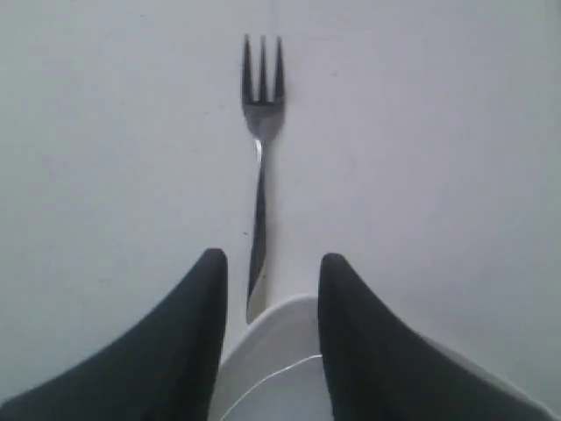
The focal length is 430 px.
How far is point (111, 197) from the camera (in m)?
0.24
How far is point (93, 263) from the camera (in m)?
0.24
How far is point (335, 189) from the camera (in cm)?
24.5
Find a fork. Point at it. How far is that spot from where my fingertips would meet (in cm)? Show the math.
Where the fingertips would meet: pixel (277, 308), depth ≈ 12.0 cm
Fork: pixel (264, 111), depth ≈ 24.2 cm
Ahead = object depth - fingertip depth = 24.2 - 12.0 = 12.2 cm
Right of the fingertips ≈ -0.8 cm
Down from the fingertips ≈ -7.8 cm
Straight-line distance = √(ahead² + right² + down²) = √(12.2² + (-0.8)² + (-7.8)²) = 14.5 cm
